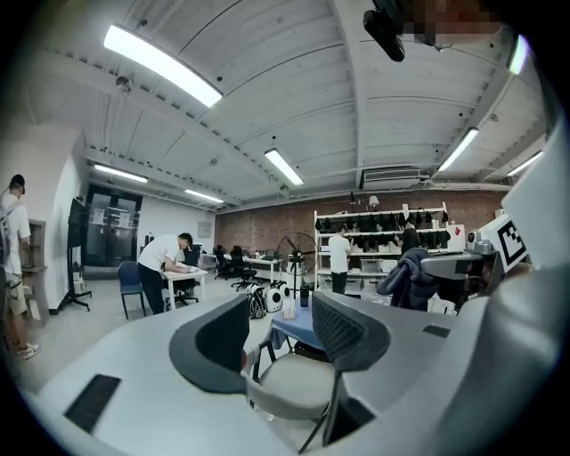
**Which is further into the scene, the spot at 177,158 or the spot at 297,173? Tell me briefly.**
It would be the spot at 297,173.

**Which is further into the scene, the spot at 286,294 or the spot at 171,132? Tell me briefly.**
It would be the spot at 286,294.

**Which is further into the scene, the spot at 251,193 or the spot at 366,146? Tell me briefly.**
It would be the spot at 251,193.

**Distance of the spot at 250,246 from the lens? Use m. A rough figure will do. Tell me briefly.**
Somewhere near 4.7 meters.

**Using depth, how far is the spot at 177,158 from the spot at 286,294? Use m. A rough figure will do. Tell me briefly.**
Approximately 3.6 meters.

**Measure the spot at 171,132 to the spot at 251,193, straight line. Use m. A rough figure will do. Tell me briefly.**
Close to 3.1 meters.

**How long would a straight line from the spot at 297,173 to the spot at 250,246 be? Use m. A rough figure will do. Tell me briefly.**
I'd say 2.9 meters.

